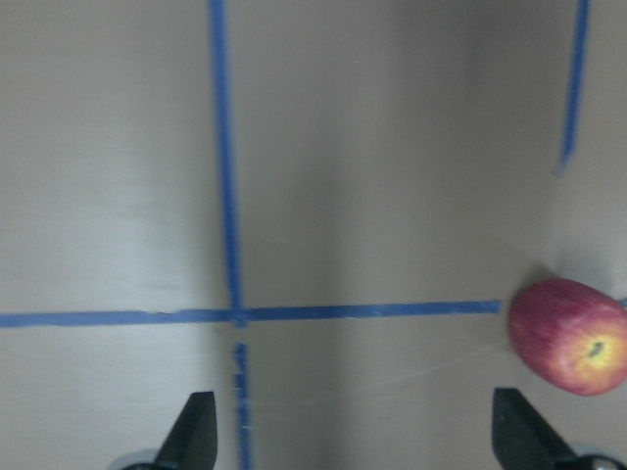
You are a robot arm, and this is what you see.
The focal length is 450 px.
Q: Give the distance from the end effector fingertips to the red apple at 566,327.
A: 8.1in.
